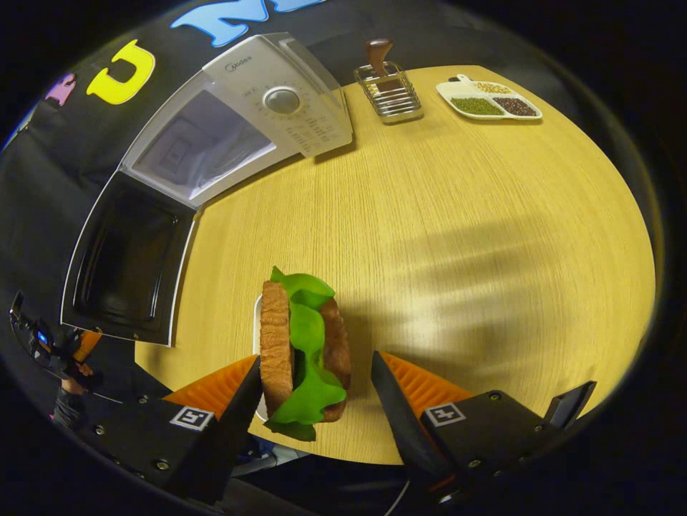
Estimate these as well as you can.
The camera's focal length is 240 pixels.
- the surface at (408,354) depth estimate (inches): 7
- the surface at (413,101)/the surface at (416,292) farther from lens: surface at (413,101)
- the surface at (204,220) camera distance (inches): 16
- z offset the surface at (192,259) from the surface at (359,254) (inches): 6
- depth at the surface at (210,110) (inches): 9
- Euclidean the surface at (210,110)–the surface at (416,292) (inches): 15
